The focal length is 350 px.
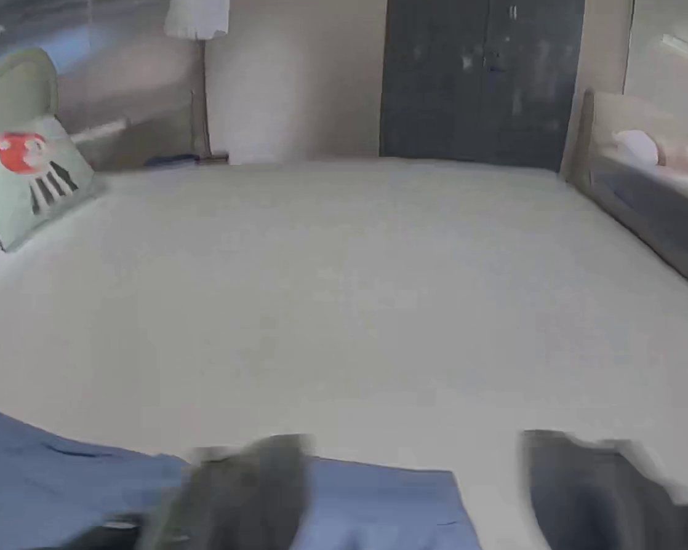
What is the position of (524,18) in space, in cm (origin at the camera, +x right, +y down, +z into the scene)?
(115.6, -186.4, 181.8)

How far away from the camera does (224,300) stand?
0.404 metres

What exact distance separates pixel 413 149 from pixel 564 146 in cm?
119.4

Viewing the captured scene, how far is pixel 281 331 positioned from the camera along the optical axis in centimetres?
35.2

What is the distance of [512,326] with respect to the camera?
333 mm

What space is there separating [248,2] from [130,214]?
7.493 ft

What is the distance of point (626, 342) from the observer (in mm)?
291

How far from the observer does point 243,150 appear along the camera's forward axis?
102.10 inches

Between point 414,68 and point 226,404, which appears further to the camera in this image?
point 414,68

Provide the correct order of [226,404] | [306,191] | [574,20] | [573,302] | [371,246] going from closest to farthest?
[226,404] < [573,302] < [371,246] < [306,191] < [574,20]

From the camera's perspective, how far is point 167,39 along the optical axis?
1.831 m

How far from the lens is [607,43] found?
5.648ft

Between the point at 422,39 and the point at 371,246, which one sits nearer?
the point at 371,246

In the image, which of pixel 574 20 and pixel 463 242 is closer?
pixel 463 242

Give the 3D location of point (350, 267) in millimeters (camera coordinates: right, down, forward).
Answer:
(8, -9, 456)

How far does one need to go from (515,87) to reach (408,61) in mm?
797

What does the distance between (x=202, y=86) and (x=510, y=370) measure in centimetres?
285.6

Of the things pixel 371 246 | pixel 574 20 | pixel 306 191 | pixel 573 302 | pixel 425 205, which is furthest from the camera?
pixel 574 20

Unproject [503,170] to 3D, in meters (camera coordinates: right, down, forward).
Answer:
(0.470, -0.325, 0.955)

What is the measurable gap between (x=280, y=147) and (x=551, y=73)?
210.3 cm

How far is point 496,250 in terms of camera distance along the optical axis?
487mm

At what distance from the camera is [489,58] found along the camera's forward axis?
2.029m

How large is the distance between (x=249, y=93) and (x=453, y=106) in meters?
1.507
